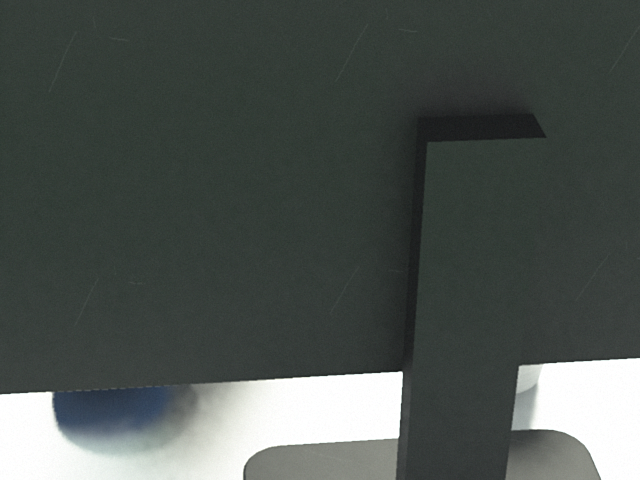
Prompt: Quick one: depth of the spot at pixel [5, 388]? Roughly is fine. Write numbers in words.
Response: sixty-five centimetres

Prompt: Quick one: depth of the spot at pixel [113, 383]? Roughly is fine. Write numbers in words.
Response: sixty-five centimetres

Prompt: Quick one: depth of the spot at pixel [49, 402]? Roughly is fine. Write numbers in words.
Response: eighty-five centimetres

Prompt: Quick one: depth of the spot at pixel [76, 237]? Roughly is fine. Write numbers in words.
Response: sixty-one centimetres

